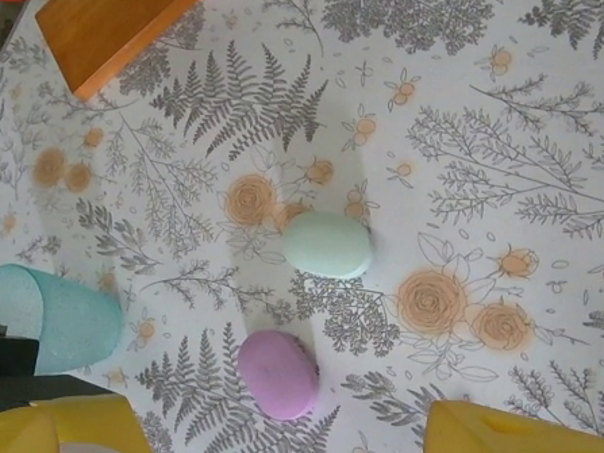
If a marble started at the blue cup at (x=76, y=322) and rolled straight toward the left edge of the photo, would it cross the photo's centre line?

no

To centre the blue cup at (x=76, y=322) in the shot, which way should the camera pan, left or right?

left

